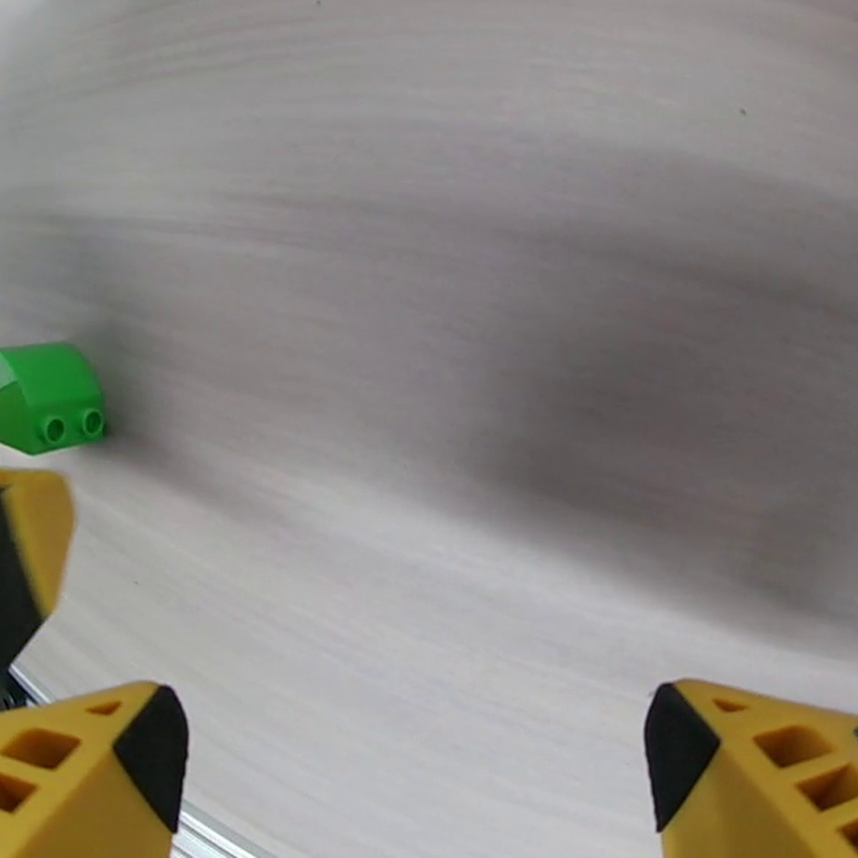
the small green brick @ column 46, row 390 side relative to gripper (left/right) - Left.
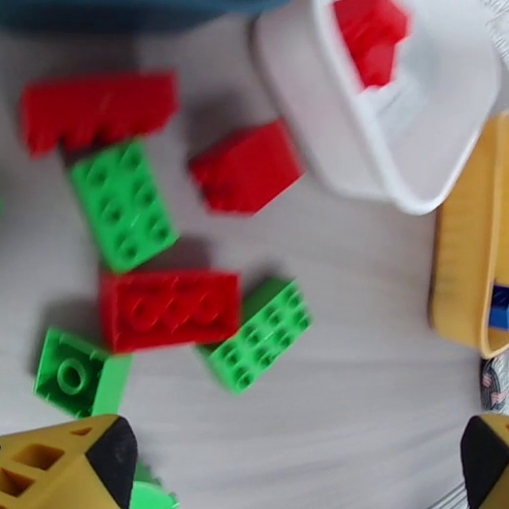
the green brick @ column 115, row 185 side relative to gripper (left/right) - Left.
